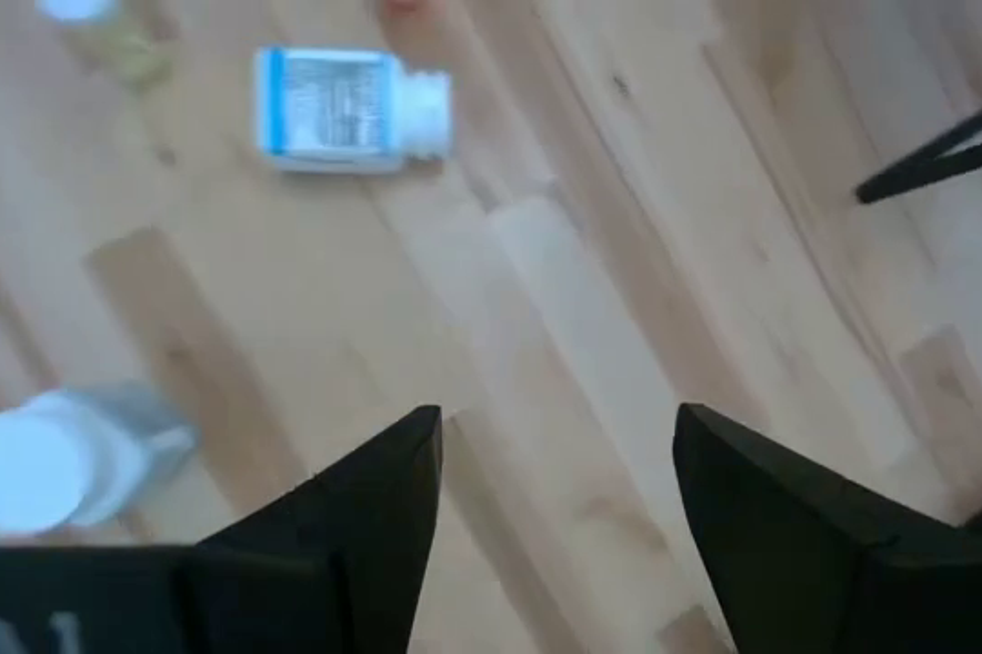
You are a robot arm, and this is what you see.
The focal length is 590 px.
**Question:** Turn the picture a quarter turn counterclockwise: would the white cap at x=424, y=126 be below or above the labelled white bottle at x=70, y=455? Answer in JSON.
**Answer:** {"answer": "above"}

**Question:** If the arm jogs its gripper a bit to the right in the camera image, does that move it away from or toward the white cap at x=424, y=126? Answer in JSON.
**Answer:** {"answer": "away from"}

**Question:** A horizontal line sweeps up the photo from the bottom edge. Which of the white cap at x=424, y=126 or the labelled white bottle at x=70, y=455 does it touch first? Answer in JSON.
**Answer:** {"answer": "the labelled white bottle"}

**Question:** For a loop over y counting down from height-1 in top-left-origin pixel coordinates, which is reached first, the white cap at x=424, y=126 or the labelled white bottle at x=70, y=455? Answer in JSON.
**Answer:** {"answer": "the labelled white bottle"}

